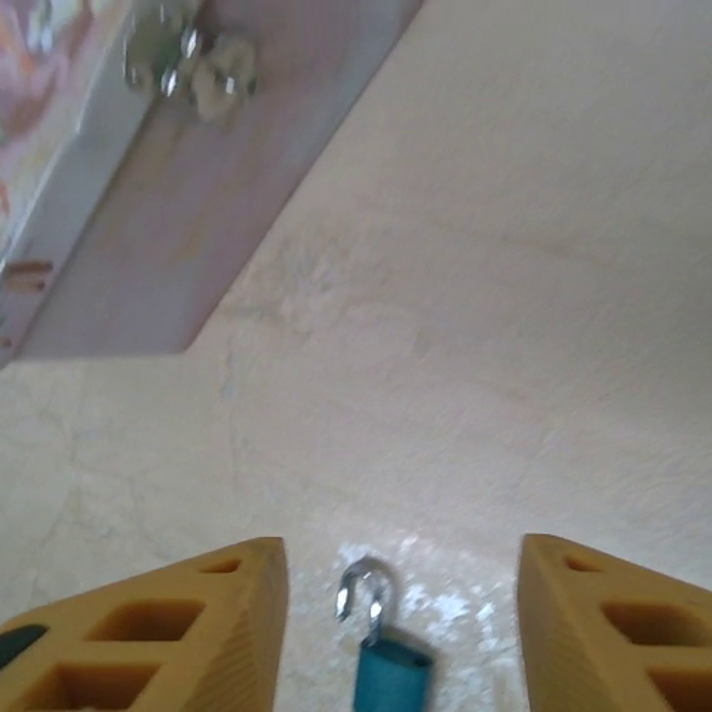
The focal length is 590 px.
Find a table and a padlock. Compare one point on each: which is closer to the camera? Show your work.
Table: at (641, 297), depth ≈ 15.5 cm
Padlock: at (386, 675), depth ≈ 18.7 cm
Compare the depths: 15.5 < 18.7
Answer: table
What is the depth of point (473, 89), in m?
0.18
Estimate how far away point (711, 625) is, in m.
0.07
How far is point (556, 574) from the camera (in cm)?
7.8
